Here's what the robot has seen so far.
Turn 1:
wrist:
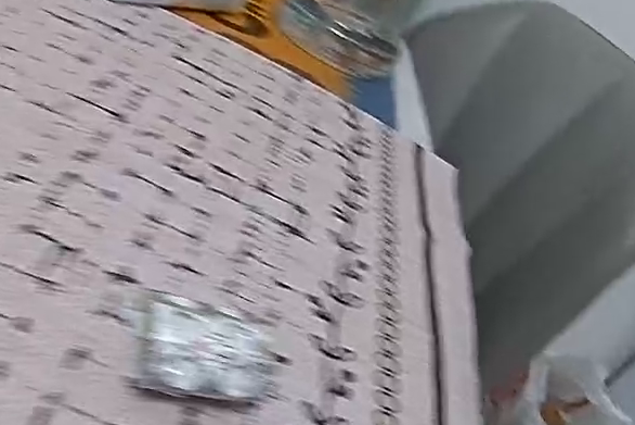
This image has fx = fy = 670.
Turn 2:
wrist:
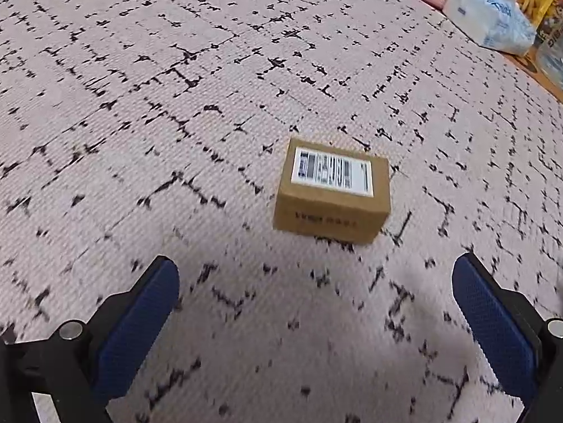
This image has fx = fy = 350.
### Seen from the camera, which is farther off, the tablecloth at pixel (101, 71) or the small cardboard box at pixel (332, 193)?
tablecloth

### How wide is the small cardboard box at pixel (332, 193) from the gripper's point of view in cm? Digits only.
4.6

